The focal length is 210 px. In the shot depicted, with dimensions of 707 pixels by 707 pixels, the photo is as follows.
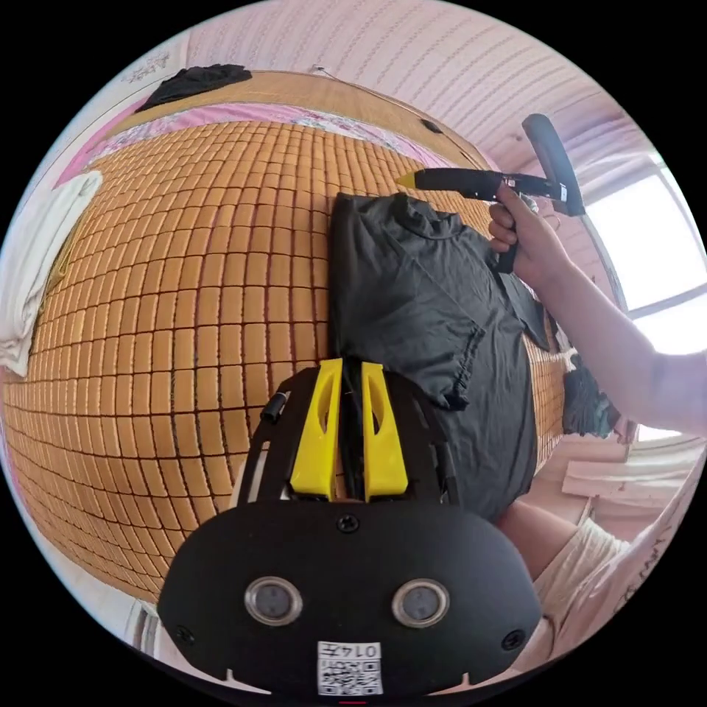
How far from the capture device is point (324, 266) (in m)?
0.264

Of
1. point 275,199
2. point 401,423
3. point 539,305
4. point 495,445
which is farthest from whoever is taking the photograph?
point 539,305

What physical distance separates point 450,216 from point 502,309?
0.263m

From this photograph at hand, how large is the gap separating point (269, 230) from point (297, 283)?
0.093 m

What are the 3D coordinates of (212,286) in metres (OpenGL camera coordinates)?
(-0.170, 0.088, -0.199)

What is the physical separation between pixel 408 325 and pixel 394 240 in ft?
0.499

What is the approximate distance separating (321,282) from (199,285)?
0.155 metres

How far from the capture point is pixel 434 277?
13.62 inches

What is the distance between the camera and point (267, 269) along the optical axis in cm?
23.0

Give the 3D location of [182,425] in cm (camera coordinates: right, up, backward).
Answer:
(-18.3, -6.8, -16.4)

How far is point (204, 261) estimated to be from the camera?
19.7cm

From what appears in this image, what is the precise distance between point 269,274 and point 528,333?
2.230 ft

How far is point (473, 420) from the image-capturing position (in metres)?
0.325

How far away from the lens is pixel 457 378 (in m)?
0.317

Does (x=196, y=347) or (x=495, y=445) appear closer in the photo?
(x=196, y=347)

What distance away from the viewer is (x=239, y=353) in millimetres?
205

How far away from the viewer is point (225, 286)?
20.6cm

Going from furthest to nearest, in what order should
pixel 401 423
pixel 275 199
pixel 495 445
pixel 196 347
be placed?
1. pixel 495 445
2. pixel 275 199
3. pixel 196 347
4. pixel 401 423

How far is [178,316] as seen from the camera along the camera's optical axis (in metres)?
0.180

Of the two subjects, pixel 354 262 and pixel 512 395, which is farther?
pixel 512 395

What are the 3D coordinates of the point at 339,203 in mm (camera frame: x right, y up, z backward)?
(-28, 257, -281)

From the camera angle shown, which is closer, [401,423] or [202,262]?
[401,423]

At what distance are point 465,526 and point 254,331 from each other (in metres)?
0.240
